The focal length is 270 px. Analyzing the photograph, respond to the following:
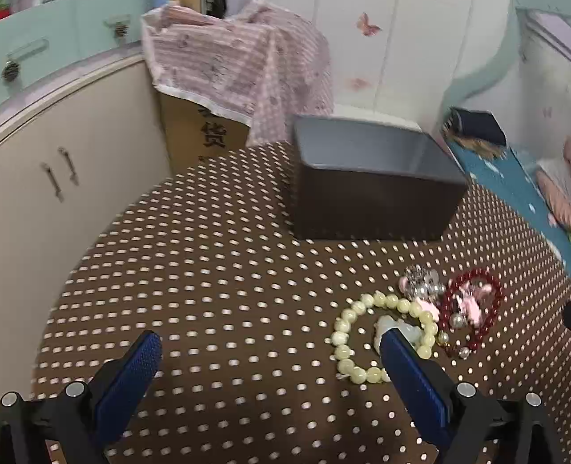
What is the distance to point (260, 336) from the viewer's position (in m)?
0.161

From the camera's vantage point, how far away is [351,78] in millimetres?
1348

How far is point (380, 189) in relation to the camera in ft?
0.619

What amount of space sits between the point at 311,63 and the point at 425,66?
71.9cm

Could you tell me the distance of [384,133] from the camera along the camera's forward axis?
23.3 centimetres

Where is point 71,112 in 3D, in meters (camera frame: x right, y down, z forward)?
(-0.563, -0.339, 0.519)

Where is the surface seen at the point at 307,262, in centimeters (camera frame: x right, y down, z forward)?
(1.7, 2.3, 20.7)

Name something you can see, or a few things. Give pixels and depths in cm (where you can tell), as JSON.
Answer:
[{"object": "brown dotted tablecloth", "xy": [206, 268], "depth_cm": 19.6}, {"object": "pale green bead bracelet", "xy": [359, 309]}, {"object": "dark red bead bracelet", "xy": [493, 308]}, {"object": "open dark grey box", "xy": [370, 179], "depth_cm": 18.2}]

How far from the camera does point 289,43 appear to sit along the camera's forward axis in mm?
761

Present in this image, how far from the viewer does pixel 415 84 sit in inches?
49.99

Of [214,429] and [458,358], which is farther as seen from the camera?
[458,358]

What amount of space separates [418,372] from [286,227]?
16.8 cm

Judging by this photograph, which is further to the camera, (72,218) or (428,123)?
(428,123)

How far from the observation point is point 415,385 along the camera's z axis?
0.076m

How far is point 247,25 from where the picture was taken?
65.5 cm

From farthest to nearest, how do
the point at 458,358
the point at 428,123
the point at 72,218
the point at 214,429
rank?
the point at 428,123 → the point at 72,218 → the point at 458,358 → the point at 214,429

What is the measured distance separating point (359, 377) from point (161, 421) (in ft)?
0.385

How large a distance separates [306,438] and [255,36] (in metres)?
0.873
